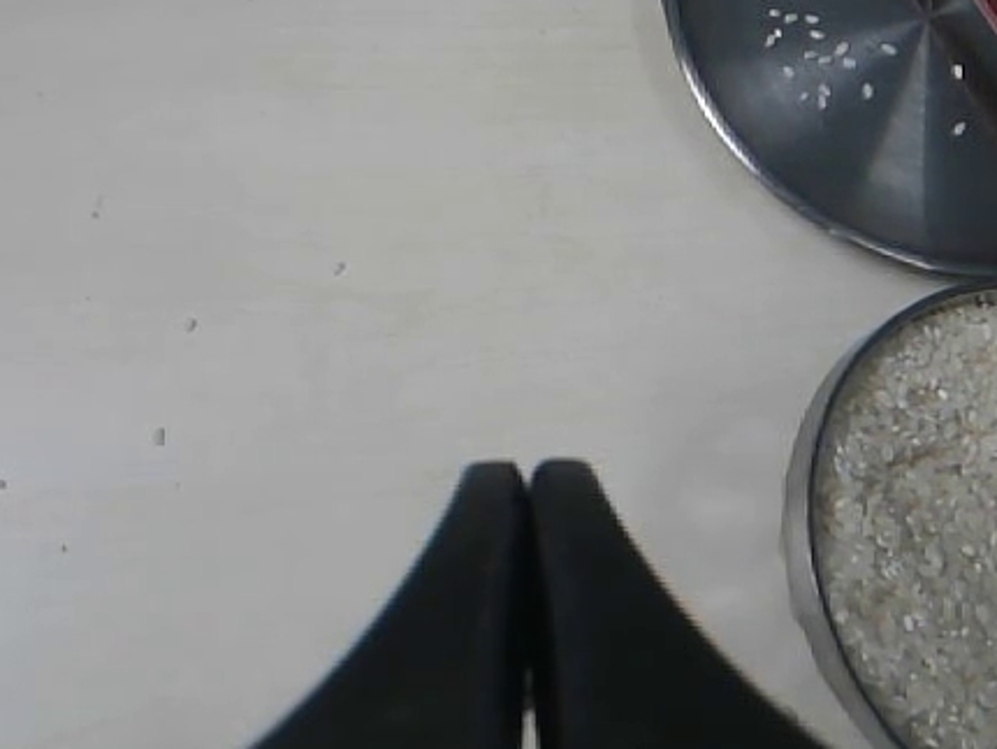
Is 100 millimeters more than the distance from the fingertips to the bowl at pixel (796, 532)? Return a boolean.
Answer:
False
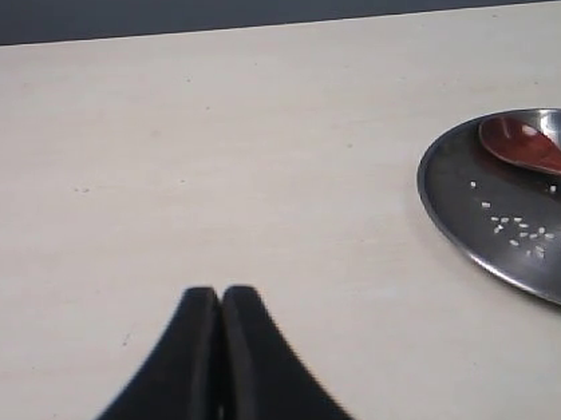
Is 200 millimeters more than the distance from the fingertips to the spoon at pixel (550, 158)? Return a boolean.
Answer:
False
